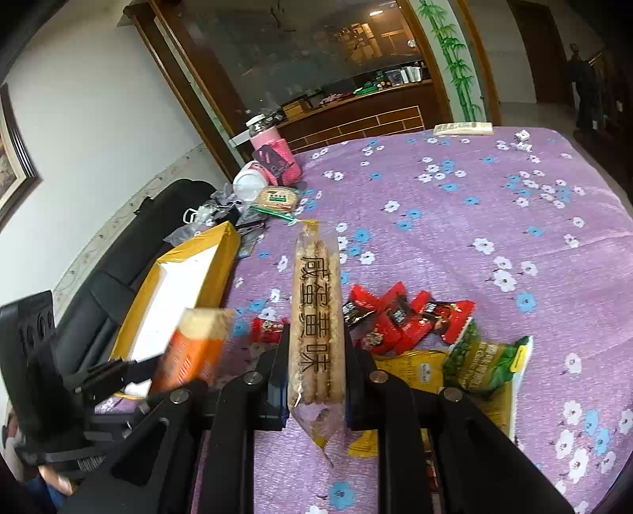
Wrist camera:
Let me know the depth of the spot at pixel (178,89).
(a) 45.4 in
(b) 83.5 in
a
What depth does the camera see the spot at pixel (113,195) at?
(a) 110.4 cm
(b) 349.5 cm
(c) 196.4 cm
a
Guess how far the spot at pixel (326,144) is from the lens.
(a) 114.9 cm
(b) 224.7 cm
a
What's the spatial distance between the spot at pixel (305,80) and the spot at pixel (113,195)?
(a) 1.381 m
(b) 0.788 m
a
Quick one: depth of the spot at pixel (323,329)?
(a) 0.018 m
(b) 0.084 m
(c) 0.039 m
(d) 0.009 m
b
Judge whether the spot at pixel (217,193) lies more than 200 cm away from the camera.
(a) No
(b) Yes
a
